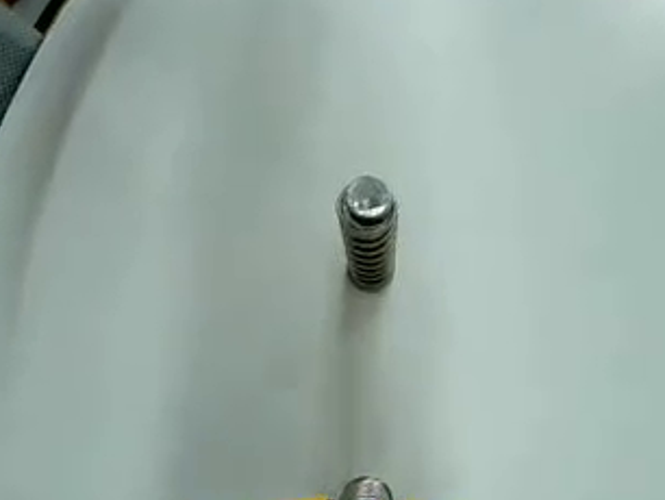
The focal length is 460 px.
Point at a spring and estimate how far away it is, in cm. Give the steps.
Position in the image: (368, 211)
Endpoints: (342, 233), (396, 233)
Size in pixels = 396 - 342 = 54 px
Actual size ≈ 1.4 cm
Distance = focal length · actual size / size in pixels = 460 · 1.4 / 54 = 11.9 cm
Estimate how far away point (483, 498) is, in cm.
14.4
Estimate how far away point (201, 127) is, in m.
0.192
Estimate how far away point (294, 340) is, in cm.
16.3
